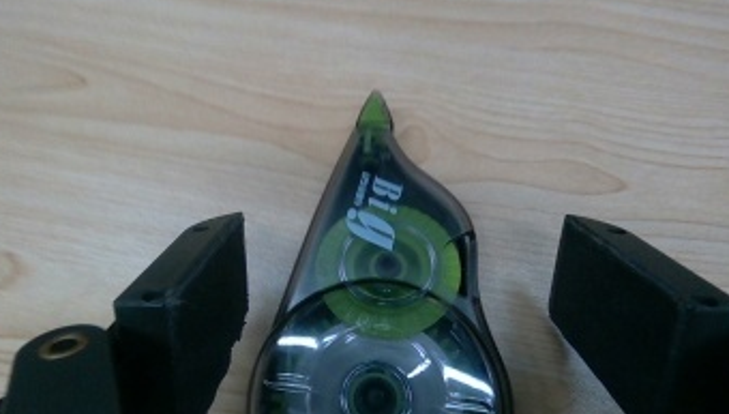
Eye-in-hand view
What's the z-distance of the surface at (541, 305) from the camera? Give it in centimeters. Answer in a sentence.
From the viewpoint of this photo, the surface at (541, 305) is 10.9 centimeters away.
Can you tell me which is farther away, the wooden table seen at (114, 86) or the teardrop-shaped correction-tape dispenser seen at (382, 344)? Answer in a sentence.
Of the wooden table seen at (114, 86) and the teardrop-shaped correction-tape dispenser seen at (382, 344), the one sitting further away is the wooden table.
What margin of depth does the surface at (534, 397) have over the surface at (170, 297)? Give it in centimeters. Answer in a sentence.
From the camera, the surface at (534, 397) is more distant than the surface at (170, 297) by 3.5 centimeters.
